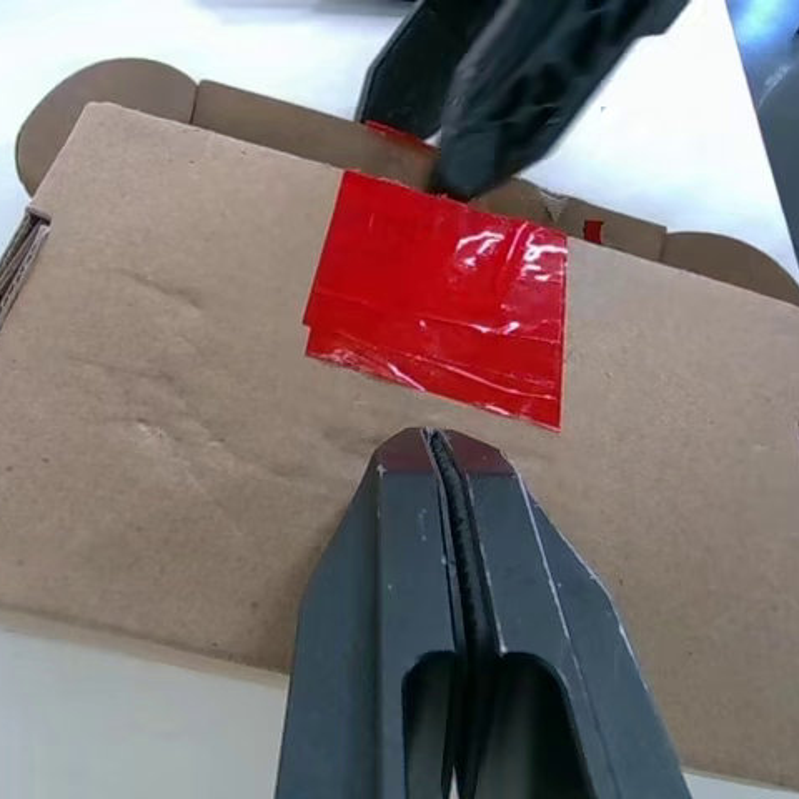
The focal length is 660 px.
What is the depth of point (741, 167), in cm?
22.2
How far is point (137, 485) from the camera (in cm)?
9.4
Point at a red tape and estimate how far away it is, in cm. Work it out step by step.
Location: (440, 308)
Edge pixels: (319, 261), (565, 333)
Apparent span = sqrt((565 - 319)^2 + (333 - 261)^2) = 256 px
True span ≈ 4.6 cm
Depth = focal length * true span / apparent span = 660 * 4.6 / 256 = 11.9 cm
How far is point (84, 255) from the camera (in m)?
0.11
